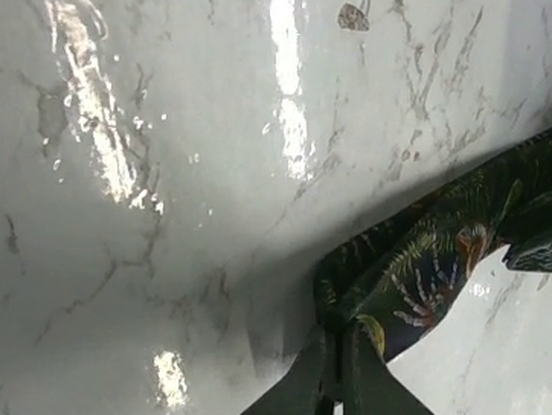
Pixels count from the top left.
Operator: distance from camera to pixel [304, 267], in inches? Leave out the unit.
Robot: 6.3
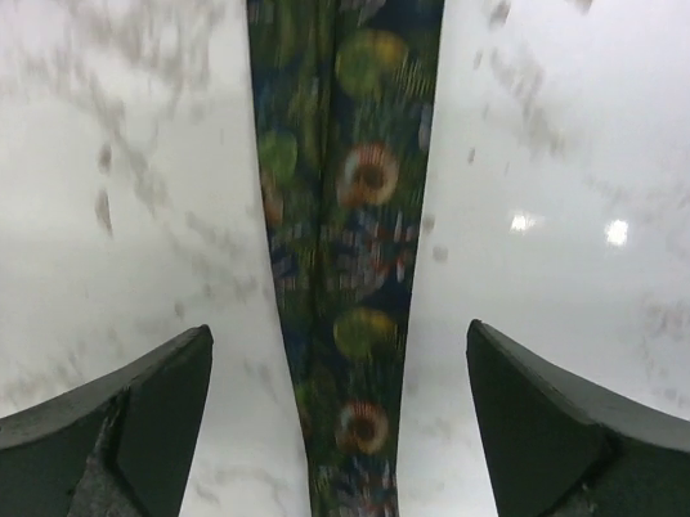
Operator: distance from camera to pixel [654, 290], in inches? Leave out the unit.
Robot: 6.9
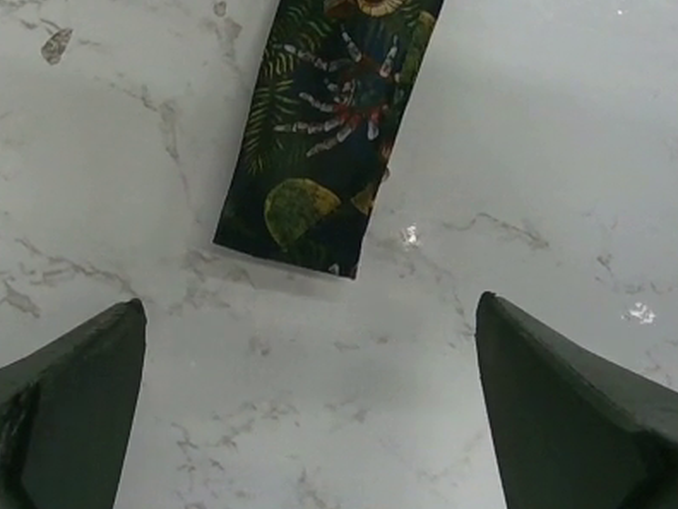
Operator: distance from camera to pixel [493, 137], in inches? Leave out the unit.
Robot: 7.1
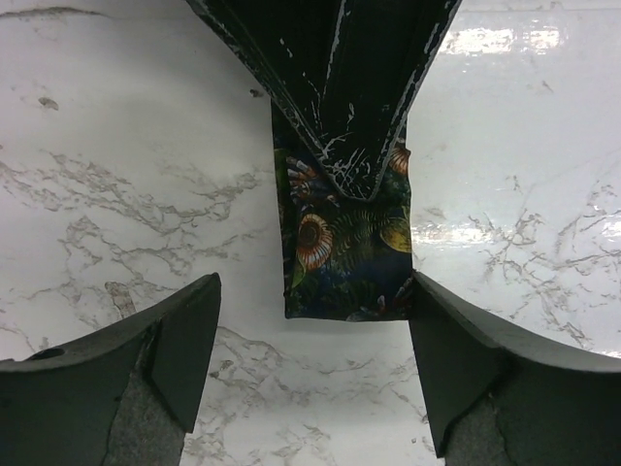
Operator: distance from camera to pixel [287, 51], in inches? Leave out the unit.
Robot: 4.1
